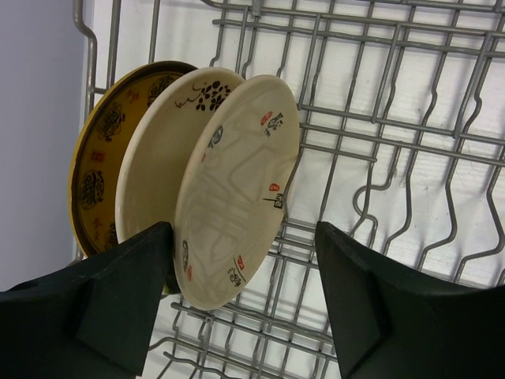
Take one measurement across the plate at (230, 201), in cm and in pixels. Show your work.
Actual size ~ 13.9 cm
Opposite edges: (204, 308), (265, 75)
Apparent size = sqrt((265 - 204)**2 + (308 - 75)**2) = 241 px
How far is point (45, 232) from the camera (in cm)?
33.3
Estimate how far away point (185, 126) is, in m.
0.187
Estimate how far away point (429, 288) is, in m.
0.067
